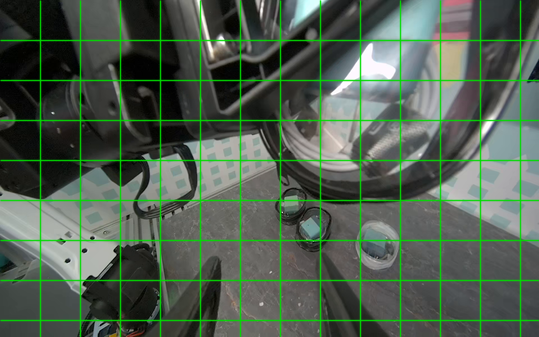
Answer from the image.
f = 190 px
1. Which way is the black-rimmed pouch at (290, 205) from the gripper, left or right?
Right.
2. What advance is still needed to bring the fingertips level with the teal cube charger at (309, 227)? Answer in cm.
28.6 centimeters.
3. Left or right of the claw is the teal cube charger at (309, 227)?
Right.
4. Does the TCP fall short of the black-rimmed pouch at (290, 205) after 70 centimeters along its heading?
No.
